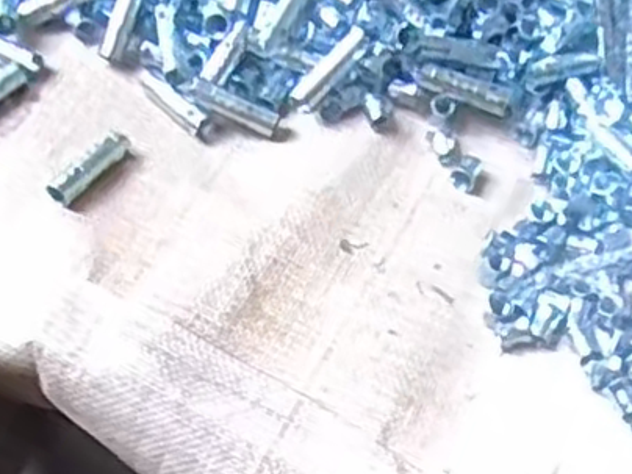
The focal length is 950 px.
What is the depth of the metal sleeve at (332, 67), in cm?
40.3
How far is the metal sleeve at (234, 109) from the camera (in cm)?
40.5
